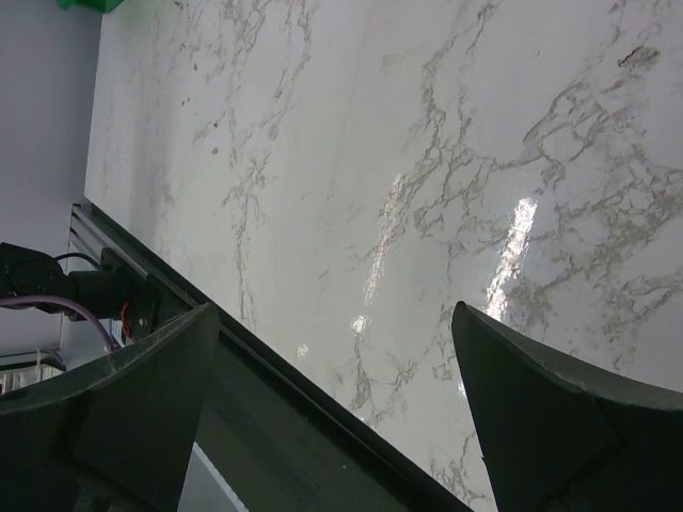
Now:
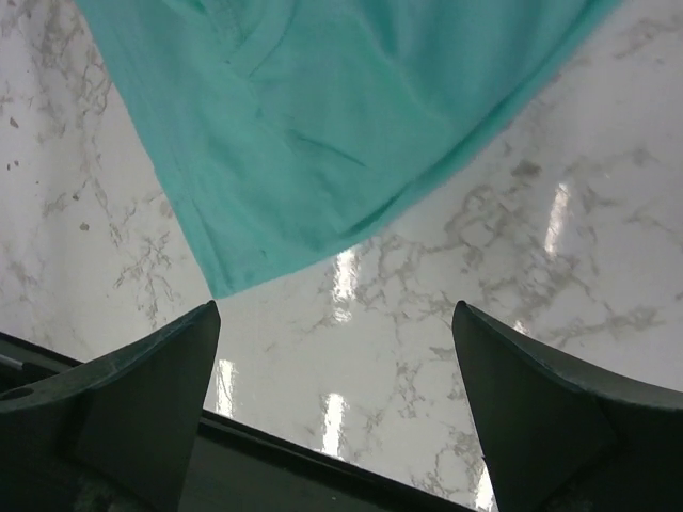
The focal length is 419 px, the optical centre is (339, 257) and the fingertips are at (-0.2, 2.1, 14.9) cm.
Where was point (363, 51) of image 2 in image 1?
out of view
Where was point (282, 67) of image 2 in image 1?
out of view
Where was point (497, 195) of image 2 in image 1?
[595, 93]
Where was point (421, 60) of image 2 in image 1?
out of view
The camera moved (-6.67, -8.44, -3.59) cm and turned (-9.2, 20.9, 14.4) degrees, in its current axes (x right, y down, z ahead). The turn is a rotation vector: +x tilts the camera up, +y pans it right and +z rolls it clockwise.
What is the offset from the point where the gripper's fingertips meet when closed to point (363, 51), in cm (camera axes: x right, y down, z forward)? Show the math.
In image 1: out of view, so can't triangulate
Depth by eye ≈ 20.8 cm
Right of the camera = (x - centre x) · depth / focal length = (363 - 339) · 20.8 / 419 = 1.2 cm
Down from the camera = (y - centre y) · depth / focal length = (51 - 257) · 20.8 / 419 = -10.2 cm
From the fingertips = (right, down, depth) - fingertips = (1.2, -10.2, 20.8) - (-0.2, 2.1, 14.9) = (1.4, -12.3, 5.9) cm
Would closing now pinch that exact spot? no
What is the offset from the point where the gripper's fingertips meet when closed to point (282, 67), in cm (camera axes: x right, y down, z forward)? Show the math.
In image 1: out of view, so can't triangulate
Depth by eye ≈ 23.4 cm
Right of the camera = (x - centre x) · depth / focal length = (282 - 339) · 23.4 / 419 = -3.2 cm
Down from the camera = (y - centre y) · depth / focal length = (67 - 257) · 23.4 / 419 = -10.6 cm
From the fingertips = (right, down, depth) - fingertips = (-3.2, -10.6, 23.4) - (-0.2, 2.1, 14.9) = (-3.0, -12.7, 8.5) cm
Would closing now pinch that exact spot? no
